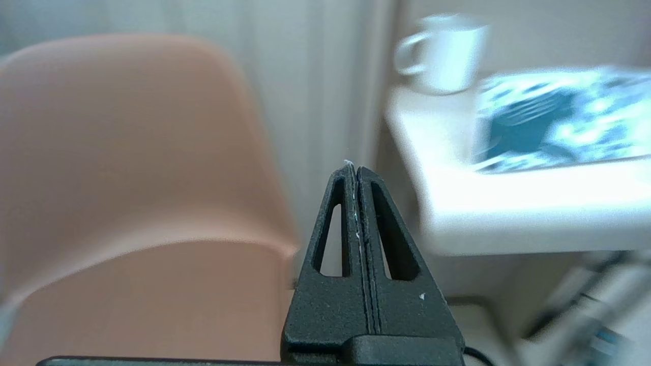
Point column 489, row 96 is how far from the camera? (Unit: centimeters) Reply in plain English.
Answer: Point column 489, row 96 is at a depth of 32.0 cm.
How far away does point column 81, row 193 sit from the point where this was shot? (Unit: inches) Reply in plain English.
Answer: The depth of point column 81, row 193 is 24.6 in.
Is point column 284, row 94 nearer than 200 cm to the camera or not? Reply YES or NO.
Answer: YES
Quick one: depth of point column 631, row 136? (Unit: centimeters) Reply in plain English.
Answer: Point column 631, row 136 appears at a camera distance of 36.2 cm.
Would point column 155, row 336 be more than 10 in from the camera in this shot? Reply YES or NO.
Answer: YES
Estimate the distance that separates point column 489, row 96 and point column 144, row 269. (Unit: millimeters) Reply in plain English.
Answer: The distance from point column 489, row 96 to point column 144, row 269 is 652 mm.
